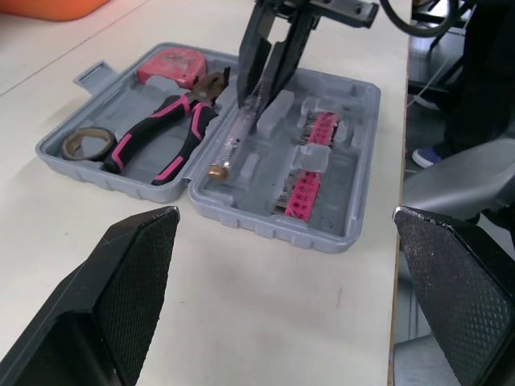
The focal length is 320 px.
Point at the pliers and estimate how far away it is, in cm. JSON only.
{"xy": [148, 127], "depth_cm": 25.6}
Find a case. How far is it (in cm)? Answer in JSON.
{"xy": [265, 234], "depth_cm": 20.8}
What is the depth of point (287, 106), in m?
0.290
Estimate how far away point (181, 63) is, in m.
0.322
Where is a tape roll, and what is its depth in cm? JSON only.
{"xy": [88, 143], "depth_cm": 25.2}
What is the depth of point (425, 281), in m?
0.085
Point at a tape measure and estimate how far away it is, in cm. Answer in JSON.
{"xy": [170, 66], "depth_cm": 31.7}
